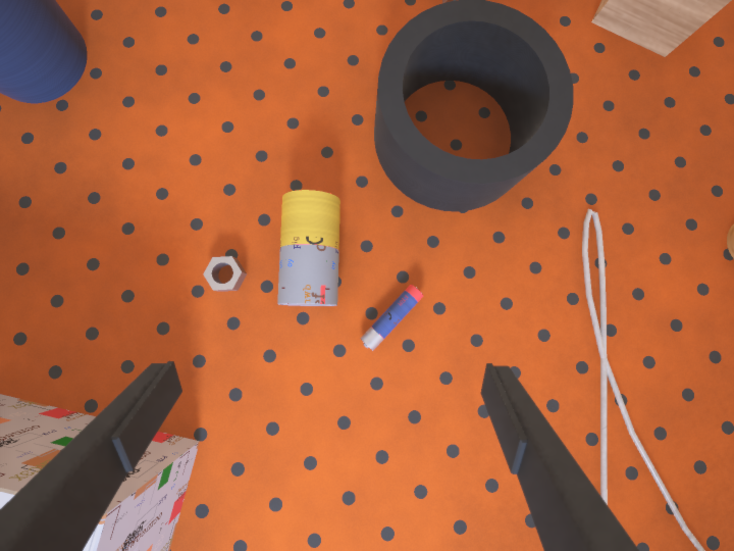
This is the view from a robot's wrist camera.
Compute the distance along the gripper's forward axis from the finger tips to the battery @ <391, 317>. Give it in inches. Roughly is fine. Approx. 4 inches
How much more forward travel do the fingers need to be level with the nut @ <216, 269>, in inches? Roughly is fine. Approx. 4 inches
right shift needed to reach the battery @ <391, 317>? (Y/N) Y
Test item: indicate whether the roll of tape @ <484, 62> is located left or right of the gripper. Right
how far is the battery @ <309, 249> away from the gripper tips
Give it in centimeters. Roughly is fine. Approx. 10 centimeters
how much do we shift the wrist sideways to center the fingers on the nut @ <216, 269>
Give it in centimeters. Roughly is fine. 8 centimeters left
